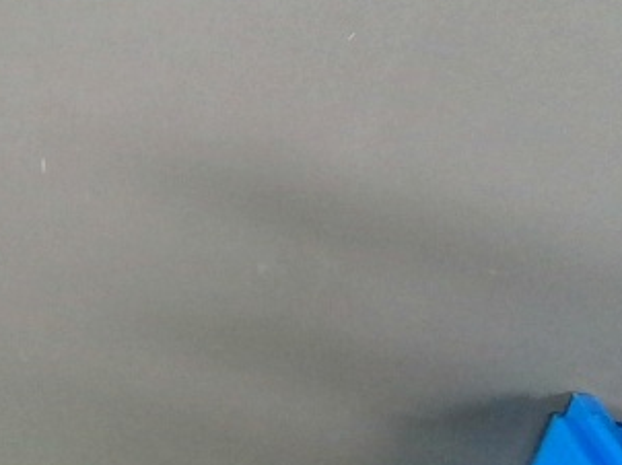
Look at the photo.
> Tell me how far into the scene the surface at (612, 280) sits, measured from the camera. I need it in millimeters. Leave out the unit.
570
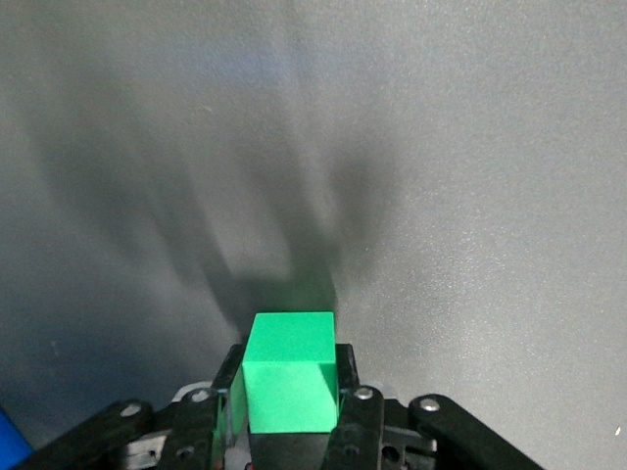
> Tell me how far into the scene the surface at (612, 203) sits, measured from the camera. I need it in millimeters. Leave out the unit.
142
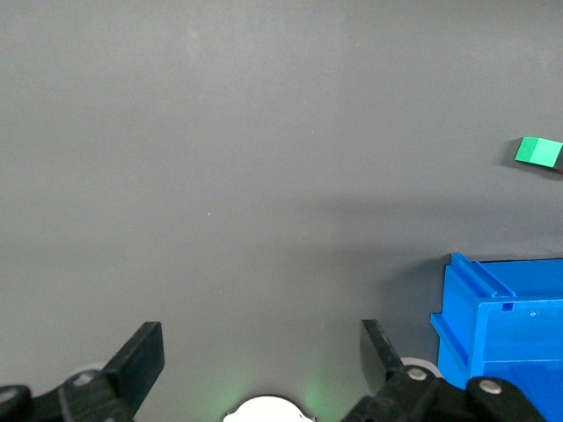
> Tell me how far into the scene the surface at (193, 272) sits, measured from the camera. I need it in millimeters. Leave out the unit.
600
